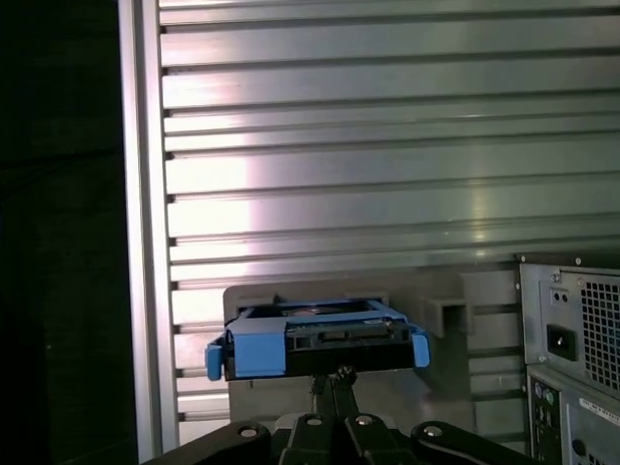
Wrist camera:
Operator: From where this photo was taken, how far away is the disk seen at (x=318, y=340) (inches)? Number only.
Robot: 8.2
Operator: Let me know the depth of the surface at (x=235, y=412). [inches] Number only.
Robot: 13.6
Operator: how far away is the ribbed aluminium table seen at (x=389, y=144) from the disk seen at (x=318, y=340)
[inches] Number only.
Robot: 8.8
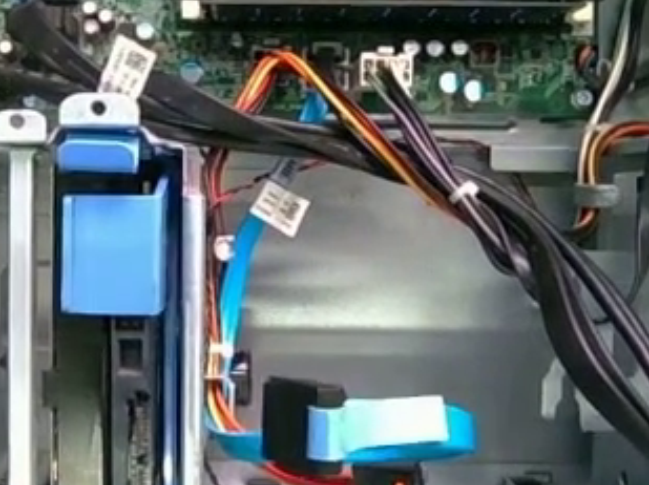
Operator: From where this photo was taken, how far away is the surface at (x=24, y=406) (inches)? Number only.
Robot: 7.1
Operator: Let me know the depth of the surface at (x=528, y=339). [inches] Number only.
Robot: 13.9
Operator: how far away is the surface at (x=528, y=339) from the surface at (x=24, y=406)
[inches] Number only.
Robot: 9.0
